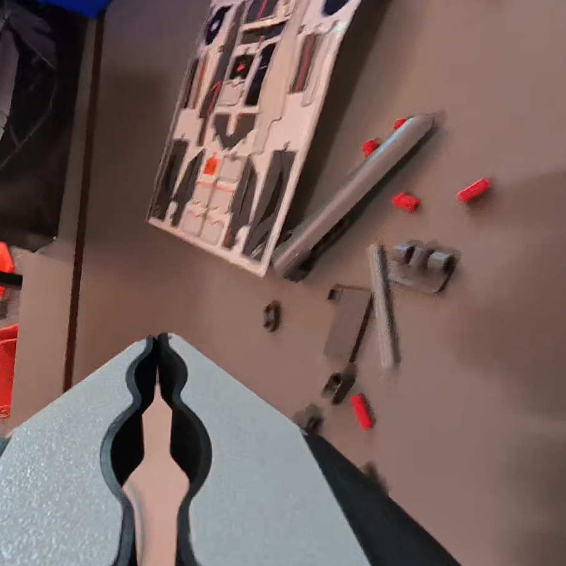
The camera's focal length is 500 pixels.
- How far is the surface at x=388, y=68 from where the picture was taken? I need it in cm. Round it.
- Roughly 27 centimeters.
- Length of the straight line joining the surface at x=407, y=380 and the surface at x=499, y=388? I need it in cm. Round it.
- Roughly 3 centimeters.
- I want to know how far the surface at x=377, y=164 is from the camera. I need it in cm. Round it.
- Roughly 25 centimeters.
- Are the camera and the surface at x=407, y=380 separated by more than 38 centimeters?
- No.
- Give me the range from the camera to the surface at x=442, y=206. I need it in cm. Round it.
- Roughly 23 centimeters.
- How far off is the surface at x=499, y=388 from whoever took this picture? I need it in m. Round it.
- Roughly 0.20 meters.
